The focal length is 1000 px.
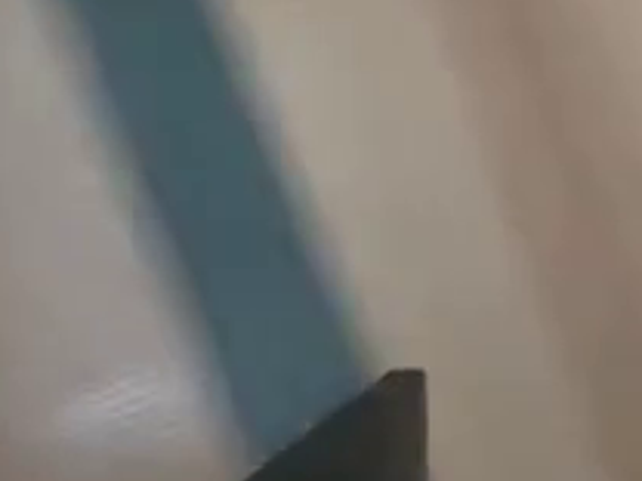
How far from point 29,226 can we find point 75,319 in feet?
0.056

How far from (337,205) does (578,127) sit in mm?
44

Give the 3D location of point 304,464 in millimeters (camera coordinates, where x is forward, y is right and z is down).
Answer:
(81, -1, 18)

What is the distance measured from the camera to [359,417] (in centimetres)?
9.1

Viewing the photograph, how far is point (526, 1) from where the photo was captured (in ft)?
0.571

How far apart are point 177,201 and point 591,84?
74 millimetres

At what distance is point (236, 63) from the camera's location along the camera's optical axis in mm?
176

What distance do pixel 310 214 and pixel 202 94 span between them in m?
0.028

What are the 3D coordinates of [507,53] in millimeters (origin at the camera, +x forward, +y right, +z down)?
(173, 33, -33)

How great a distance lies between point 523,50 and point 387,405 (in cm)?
9.7

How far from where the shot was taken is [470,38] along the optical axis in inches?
6.84

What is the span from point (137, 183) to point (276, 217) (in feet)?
0.077

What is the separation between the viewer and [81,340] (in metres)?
0.171

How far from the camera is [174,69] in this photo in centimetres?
17.7

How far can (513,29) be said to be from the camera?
17.3cm

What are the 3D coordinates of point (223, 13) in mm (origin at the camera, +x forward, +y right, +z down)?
(177, -16, -39)

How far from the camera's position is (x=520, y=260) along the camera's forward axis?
0.551 ft

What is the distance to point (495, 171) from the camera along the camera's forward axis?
17.0cm
